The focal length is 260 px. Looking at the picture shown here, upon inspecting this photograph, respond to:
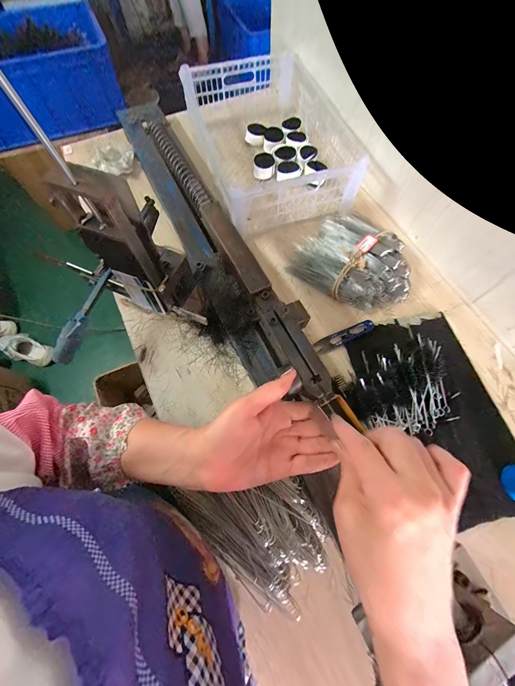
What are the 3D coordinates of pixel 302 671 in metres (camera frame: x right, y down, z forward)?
(0.054, 0.396, 0.312)

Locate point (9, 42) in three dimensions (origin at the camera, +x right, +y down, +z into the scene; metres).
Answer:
(-0.798, -0.965, 0.832)

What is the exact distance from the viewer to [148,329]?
471mm

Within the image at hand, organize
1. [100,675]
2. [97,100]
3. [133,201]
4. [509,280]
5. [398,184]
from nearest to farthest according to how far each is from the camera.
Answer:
[100,675]
[133,201]
[509,280]
[398,184]
[97,100]

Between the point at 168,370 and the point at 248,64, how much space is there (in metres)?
0.672

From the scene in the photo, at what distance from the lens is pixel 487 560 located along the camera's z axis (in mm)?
348

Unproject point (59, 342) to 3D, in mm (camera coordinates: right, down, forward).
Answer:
(-284, -1, 371)

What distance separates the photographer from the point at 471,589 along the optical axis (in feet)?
0.847

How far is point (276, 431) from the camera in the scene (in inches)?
10.32

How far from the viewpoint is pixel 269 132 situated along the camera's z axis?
0.598 m

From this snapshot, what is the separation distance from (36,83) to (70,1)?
27.6 centimetres

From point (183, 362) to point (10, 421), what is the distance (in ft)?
0.792

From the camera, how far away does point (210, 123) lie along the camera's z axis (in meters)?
0.622

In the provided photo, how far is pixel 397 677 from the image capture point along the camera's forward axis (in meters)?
0.141

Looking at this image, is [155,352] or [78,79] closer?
[155,352]

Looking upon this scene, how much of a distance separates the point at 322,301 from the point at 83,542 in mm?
454

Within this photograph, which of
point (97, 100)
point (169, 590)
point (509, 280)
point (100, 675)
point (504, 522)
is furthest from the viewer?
point (97, 100)

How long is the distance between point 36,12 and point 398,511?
1.442 metres

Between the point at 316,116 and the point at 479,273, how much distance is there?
1.516 feet

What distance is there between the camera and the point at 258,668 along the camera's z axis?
31.6 centimetres

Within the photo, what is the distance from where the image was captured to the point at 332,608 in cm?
33.0

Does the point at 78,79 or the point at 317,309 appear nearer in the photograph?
the point at 317,309
